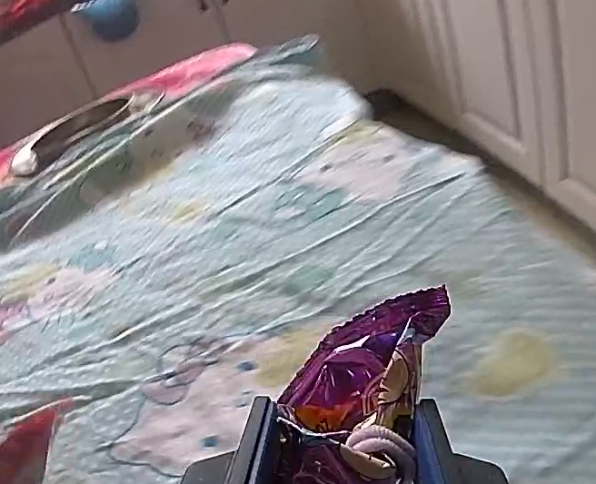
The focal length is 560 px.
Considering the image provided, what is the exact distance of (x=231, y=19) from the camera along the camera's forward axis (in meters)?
1.486

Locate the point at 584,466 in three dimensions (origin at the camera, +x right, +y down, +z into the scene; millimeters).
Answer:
(93, 73, 154)

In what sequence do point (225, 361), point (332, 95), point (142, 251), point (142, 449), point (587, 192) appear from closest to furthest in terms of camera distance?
point (142, 449) < point (225, 361) < point (142, 251) < point (332, 95) < point (587, 192)

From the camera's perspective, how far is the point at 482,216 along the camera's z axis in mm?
273

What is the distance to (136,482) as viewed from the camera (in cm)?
20.4

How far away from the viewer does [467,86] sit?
1.183m

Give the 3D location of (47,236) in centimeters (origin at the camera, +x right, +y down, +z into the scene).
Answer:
(-20.0, -0.7, 41.4)

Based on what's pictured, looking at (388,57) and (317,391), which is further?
(388,57)

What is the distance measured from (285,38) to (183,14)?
30.7cm

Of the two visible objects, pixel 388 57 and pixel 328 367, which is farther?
pixel 388 57

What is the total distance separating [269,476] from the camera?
3.84 inches

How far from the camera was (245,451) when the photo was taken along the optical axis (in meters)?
0.096

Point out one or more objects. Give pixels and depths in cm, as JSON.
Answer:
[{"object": "crumpled purple snack wrapper", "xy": [354, 455], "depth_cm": 9.7}, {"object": "red wrapper", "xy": [18, 455], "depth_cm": 14.3}]

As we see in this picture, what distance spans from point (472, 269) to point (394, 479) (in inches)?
6.45

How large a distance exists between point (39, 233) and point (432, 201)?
310 mm

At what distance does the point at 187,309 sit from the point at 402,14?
1.262 meters

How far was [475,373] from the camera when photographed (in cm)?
20.1

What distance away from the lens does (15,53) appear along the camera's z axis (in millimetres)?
1362
